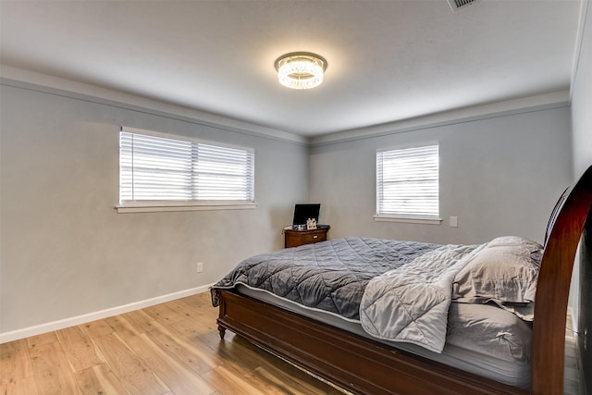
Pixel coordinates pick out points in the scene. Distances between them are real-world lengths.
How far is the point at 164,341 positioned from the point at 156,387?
0.65m

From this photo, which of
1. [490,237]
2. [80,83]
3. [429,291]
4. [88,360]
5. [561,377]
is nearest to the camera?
[561,377]

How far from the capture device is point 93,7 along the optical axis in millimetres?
1781

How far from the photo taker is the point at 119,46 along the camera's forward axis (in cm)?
222

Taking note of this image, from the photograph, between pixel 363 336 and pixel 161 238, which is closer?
pixel 363 336

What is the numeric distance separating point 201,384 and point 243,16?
2.47 m

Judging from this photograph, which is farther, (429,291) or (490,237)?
(490,237)

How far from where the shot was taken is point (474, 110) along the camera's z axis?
3.62 meters

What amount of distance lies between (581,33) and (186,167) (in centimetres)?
393

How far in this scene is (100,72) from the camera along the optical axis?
8.78ft

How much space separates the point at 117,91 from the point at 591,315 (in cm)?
422

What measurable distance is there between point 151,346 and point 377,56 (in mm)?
3118

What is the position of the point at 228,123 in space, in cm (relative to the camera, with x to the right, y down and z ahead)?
(-99, -108, 418)

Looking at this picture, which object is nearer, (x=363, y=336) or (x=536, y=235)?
(x=363, y=336)

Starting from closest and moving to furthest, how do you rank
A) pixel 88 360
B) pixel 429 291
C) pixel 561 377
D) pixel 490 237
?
pixel 561 377, pixel 429 291, pixel 88 360, pixel 490 237

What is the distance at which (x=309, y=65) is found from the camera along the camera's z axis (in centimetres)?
229

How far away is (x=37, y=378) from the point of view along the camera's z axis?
204 centimetres

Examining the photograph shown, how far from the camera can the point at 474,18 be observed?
1.87 m

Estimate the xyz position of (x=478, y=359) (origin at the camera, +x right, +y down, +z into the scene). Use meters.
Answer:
(0.85, 0.76, 1.34)

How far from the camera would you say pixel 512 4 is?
1.74 metres

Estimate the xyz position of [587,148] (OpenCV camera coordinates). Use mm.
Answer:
(1846, -310, 1812)

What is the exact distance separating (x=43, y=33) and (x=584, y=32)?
367 cm

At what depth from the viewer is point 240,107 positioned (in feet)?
12.1
